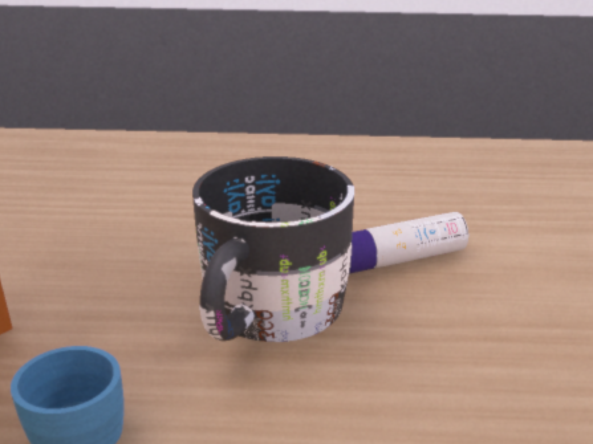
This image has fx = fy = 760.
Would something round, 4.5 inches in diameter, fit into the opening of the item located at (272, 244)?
No
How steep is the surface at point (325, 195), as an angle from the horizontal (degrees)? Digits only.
89
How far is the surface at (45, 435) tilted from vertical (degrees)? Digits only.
4
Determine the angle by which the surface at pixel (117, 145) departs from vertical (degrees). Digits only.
90
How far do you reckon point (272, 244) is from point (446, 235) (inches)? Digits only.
4.8
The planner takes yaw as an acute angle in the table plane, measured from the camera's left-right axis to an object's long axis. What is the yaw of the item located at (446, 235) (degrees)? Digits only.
22
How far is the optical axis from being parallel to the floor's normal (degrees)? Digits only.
62
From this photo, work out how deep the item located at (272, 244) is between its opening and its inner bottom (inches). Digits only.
2.3
